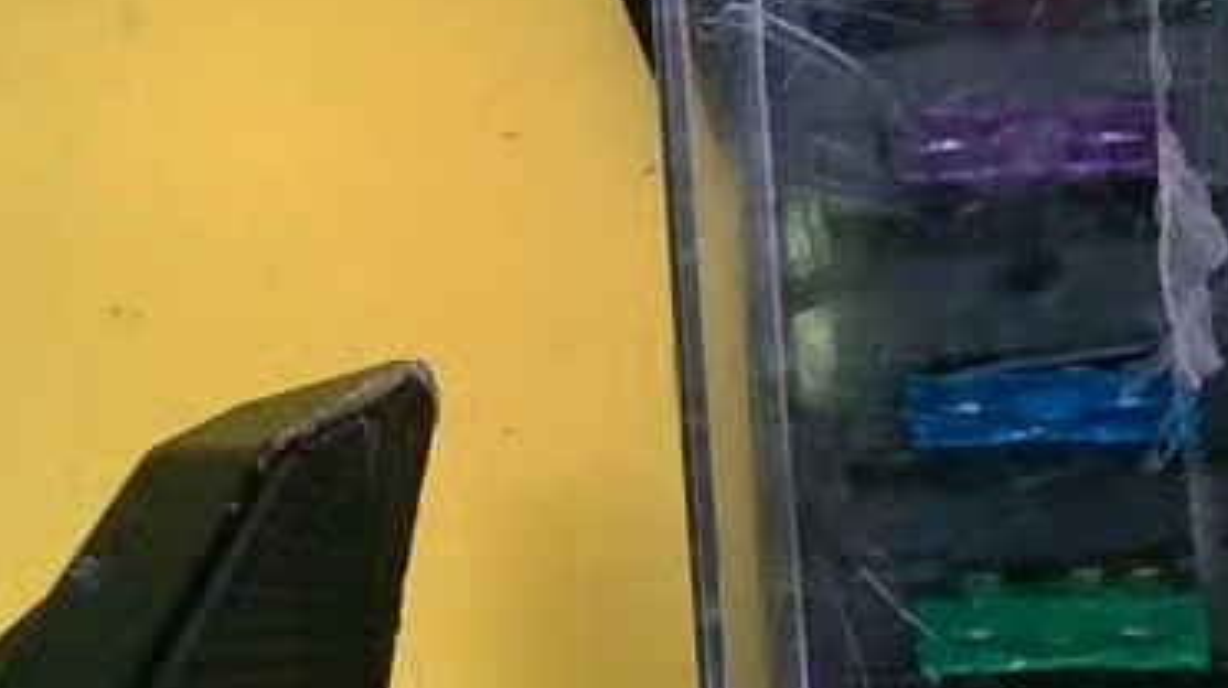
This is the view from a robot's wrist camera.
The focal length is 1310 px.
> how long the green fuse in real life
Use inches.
0.8 inches.
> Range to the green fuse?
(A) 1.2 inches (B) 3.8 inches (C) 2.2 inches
B
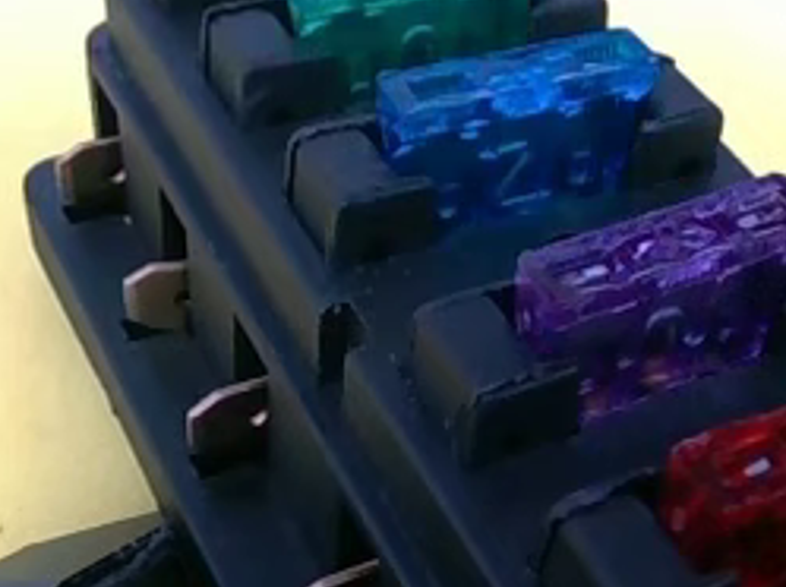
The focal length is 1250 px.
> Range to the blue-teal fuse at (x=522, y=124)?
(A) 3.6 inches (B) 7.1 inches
A
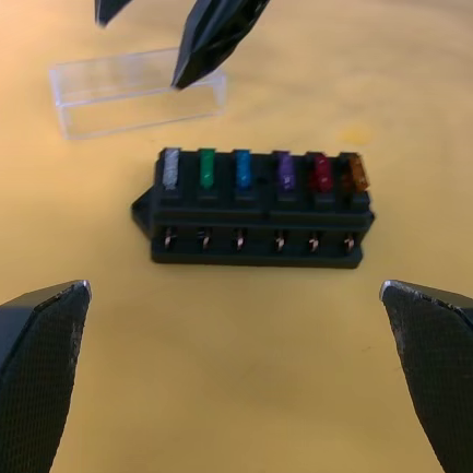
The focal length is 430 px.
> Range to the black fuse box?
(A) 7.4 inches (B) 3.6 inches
A
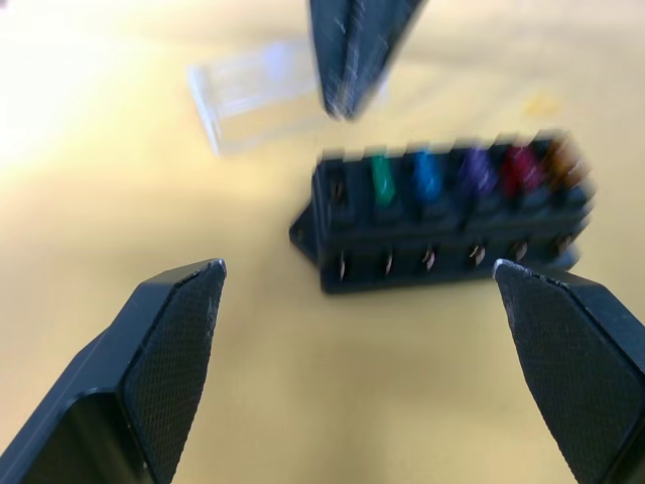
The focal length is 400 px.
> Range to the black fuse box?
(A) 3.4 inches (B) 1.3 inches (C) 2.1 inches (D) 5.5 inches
D
